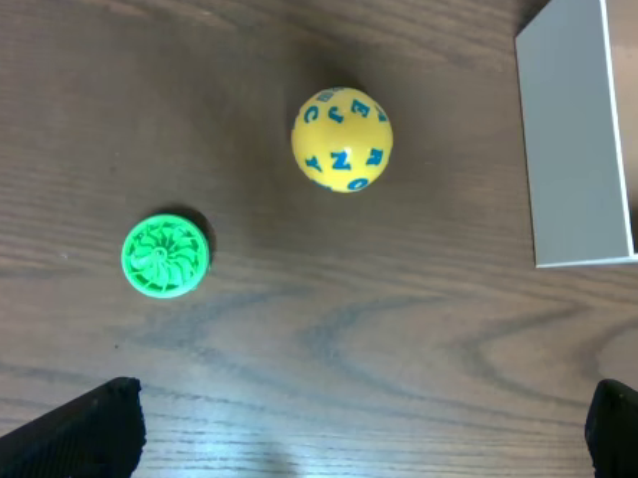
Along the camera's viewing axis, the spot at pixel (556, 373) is 0.337 metres out.
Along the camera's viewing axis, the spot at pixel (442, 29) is 0.358 metres out.
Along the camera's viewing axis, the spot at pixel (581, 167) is 0.279 metres out.
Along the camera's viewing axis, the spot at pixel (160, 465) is 0.307 metres out.
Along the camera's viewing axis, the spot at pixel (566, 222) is 0.299 metres out.
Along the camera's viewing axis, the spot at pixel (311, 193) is 0.334 metres out.
